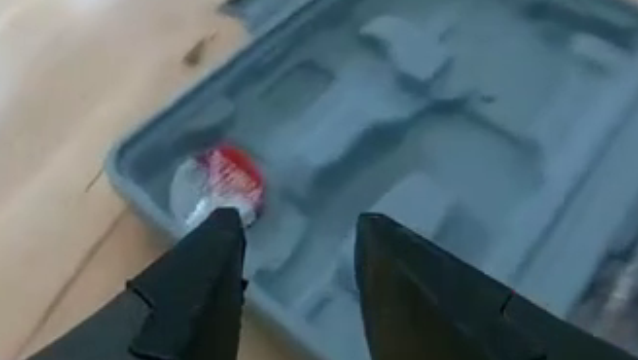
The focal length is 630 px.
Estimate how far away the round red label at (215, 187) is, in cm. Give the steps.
Real span ≈ 3.3 cm
Edge pixels: (170, 194), (262, 180)
Span in the image = sqrt((262 - 170)^2 + (194 - 180)^2) = 93 px
Distance from the camera = focal length * real span / span in the image = 630 * 3.3 / 93 = 22.4 cm
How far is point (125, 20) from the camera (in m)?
0.297
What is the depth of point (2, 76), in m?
0.273
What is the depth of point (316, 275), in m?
0.201
